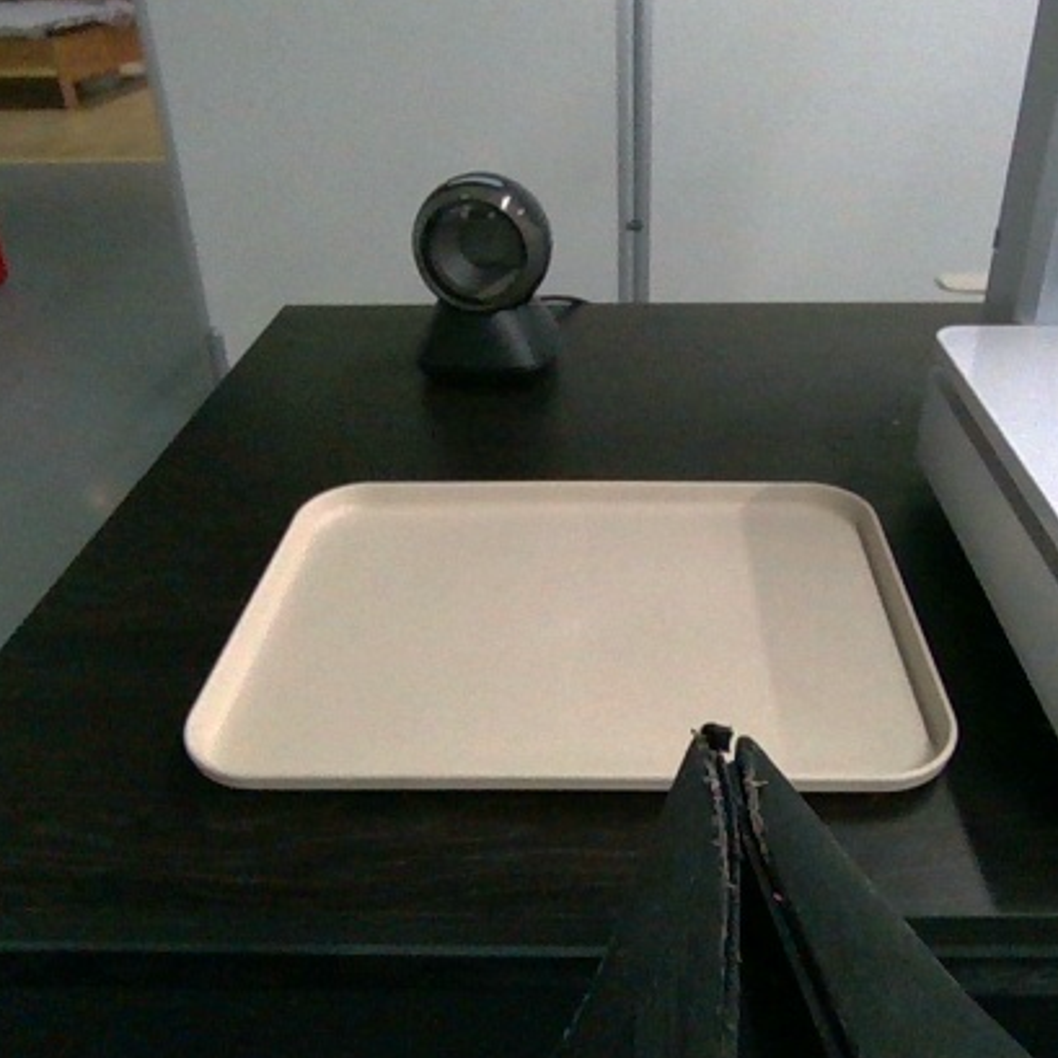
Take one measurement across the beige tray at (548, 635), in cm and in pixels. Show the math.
Actual span ≈ 30.1 cm
Endpoints: (234, 634), (919, 637)
Span in pixels = √((919 - 234)² + (637 - 634)²) = 685 px
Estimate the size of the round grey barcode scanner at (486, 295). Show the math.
Actual span ≈ 13.5 cm
Endpoints: (478, 173), (492, 380)
Span in pixels = √((492 - 478)² + (380 - 173)²) = 207 px
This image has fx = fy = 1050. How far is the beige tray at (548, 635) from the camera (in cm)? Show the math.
Depth = focal length · actual span / span in pixels = 1050 · 30.1 / 685 = 46.1 cm
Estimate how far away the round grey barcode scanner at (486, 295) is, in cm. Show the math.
Depth = focal length · actual span / span in pixels = 1050 · 13.5 / 207 = 68.5 cm
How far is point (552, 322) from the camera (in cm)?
75.3
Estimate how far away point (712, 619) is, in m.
0.481
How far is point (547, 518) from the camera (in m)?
0.561
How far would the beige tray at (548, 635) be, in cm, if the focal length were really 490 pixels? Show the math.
Depth = focal length · actual span / span in pixels = 490 · 30.1 / 685 = 21.5 cm
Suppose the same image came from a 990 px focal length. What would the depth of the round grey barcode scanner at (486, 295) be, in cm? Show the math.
Depth = focal length · actual span / span in pixels = 990 · 13.5 / 207 = 64.6 cm
